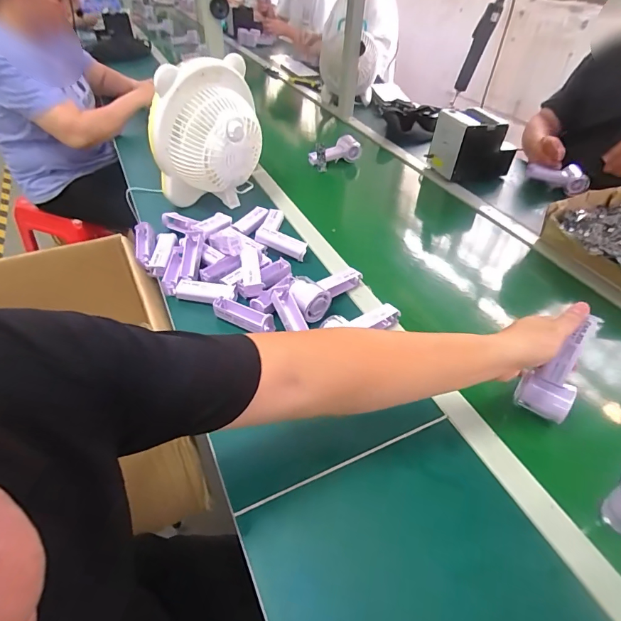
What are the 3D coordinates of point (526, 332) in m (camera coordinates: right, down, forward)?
(0.250, 0.026, 0.459)

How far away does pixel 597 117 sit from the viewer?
3.668 feet

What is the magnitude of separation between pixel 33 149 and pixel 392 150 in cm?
112.0

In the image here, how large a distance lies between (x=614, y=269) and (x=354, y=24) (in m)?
1.112

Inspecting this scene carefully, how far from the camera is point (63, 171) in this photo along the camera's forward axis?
4.364ft

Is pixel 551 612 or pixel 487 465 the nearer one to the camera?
pixel 551 612

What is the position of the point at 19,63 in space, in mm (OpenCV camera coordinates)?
(-843, -715, 1153)

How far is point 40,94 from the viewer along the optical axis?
116.3 cm

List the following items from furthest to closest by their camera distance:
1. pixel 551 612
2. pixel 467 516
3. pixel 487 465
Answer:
pixel 487 465, pixel 467 516, pixel 551 612

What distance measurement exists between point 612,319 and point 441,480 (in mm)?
534

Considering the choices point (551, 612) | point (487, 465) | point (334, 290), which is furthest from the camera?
point (334, 290)

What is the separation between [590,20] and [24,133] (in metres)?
2.408

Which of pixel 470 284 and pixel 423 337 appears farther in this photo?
pixel 470 284

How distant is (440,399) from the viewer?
0.550 m

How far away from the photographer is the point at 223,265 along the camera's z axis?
721 mm

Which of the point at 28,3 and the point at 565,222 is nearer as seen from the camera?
the point at 565,222

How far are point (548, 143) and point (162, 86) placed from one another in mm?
915

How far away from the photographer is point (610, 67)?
3.601 feet

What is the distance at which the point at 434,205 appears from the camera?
1.170m

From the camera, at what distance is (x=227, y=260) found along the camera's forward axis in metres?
0.729

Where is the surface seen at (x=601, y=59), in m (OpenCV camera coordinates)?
(0.813, -0.701, 1.111)

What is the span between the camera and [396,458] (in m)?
0.497

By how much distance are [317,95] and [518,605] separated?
167.4cm
